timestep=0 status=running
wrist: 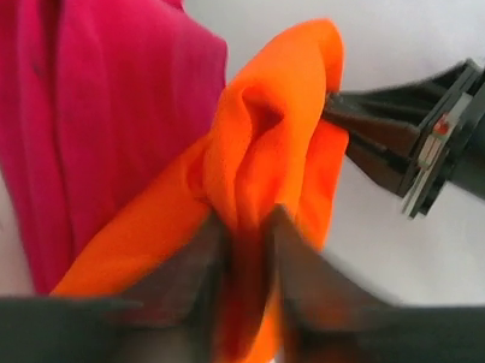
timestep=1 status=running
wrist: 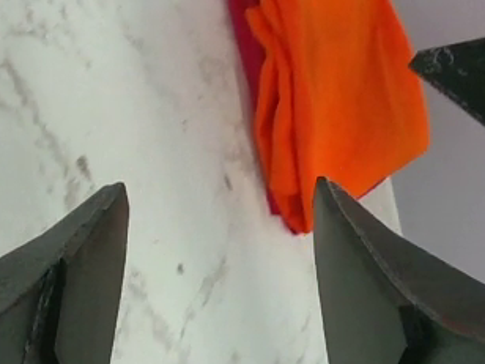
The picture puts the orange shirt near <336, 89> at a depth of 19.4 in.
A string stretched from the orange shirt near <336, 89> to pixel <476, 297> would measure 16.5 in.
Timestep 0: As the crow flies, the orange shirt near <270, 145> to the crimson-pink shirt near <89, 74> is 2.8 in.
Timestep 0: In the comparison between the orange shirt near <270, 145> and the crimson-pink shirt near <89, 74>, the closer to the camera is the orange shirt.
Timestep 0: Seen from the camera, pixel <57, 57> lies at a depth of 6.1 in.
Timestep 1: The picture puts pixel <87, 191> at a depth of 13.7 in.
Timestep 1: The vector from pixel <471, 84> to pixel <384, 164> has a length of 8.4 in.
